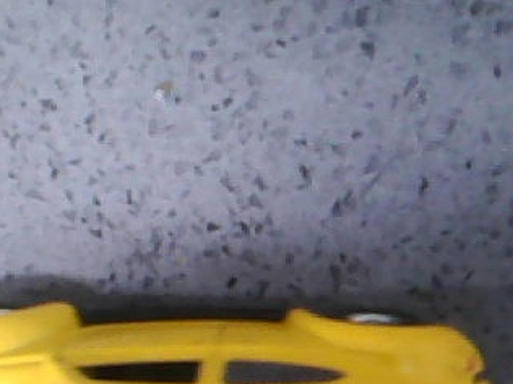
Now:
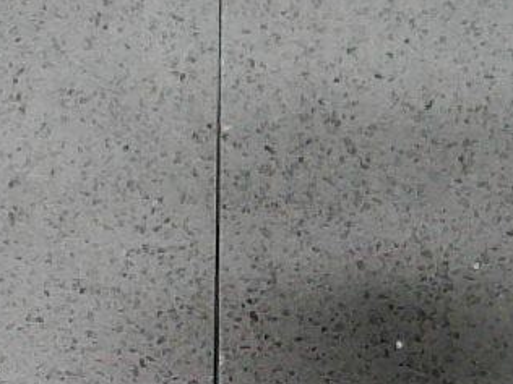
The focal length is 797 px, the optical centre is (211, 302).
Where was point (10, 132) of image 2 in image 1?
[341, 95]
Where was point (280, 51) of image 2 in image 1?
out of view
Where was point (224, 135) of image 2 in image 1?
out of view
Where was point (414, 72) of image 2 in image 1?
out of view
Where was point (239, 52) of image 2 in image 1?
out of view
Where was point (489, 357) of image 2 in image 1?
out of view
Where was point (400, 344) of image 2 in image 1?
out of view
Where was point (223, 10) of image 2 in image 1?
out of view
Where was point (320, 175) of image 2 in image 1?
out of view
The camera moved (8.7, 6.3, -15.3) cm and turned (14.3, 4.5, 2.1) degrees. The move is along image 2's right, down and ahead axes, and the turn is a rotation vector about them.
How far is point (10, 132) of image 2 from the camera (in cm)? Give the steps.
Same point in image 1: (341, 95)
Lens distortion: small
With the camera's turn undone = (341, 95) rotated by (-14.3, -4.5, -2.1) degrees = (270, 296)
Parallax in x = 270 - 10 = 260 px
Pixels from centre = 270 - 211 = 59 px
Depth = (focal length * move right - pixels from centre * move ahead) / parallax = (797 * 8.7 - 59 * (-15.3)) / 260 = (6933.9 - (-902.7)) / 260 = 7836.6 / 260 = 30.1 cm
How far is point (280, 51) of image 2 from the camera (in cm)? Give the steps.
Same point in image 1: out of view, so can't triangulate
Depth by eye ~ 30.6 cm
